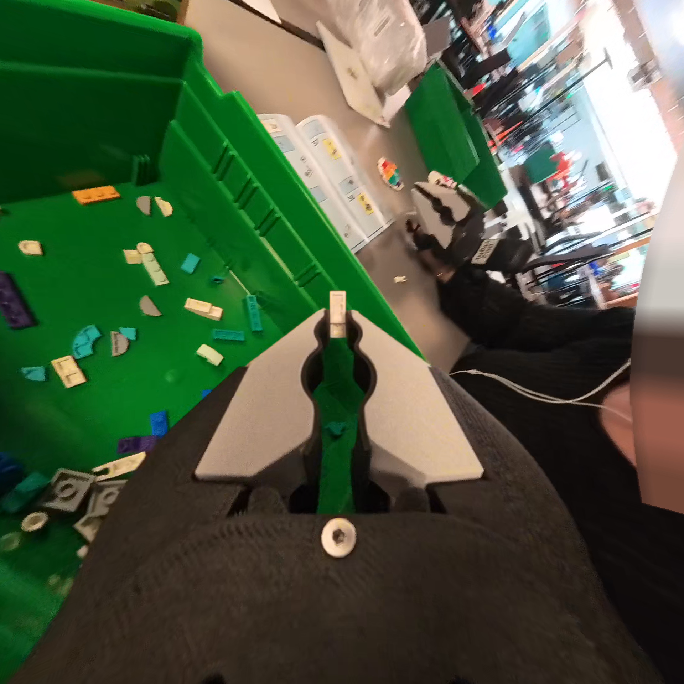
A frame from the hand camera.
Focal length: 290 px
Between point (x=625, y=142) and point (x=5, y=450), the one more in the foreground is point (x=5, y=450).
Point (x=601, y=66) appears at a camera distance of 4294 millimeters.
The distance between the lens and point (x=275, y=409) is 80 millimeters.
